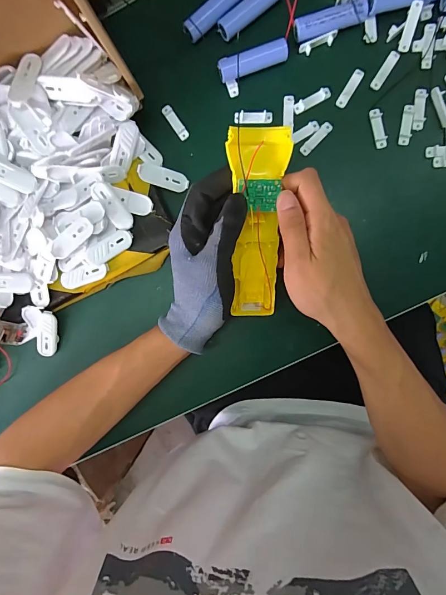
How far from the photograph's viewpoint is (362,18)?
0.998ft

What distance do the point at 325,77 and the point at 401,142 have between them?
0.314ft

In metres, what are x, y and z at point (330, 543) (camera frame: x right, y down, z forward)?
(0.094, 0.215, 0.287)

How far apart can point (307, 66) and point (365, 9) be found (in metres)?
0.06

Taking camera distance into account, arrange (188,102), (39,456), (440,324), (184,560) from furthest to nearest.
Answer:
(440,324), (188,102), (39,456), (184,560)

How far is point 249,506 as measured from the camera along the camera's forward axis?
0.32 metres

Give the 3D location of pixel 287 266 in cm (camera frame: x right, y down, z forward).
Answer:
(5.4, -2.5, 27.6)

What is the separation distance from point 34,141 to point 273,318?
0.27 metres

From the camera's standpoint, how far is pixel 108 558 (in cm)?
24.9

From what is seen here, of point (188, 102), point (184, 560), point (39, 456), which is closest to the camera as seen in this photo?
point (184, 560)

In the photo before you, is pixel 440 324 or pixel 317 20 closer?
pixel 317 20

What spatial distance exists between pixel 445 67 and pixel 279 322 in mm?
283

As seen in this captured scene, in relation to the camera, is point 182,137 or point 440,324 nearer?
point 182,137

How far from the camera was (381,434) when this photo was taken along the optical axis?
33.8cm

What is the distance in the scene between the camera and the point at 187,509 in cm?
30.7

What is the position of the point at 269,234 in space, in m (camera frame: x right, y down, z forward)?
(0.041, -0.055, 0.294)

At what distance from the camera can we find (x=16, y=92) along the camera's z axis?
278 mm

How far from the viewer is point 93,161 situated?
31.0 cm

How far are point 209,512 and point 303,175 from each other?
31.2 cm

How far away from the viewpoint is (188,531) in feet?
0.94

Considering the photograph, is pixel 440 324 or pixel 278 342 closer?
pixel 278 342

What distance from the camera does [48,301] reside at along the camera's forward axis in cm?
34.1

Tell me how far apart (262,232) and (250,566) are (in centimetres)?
27.8
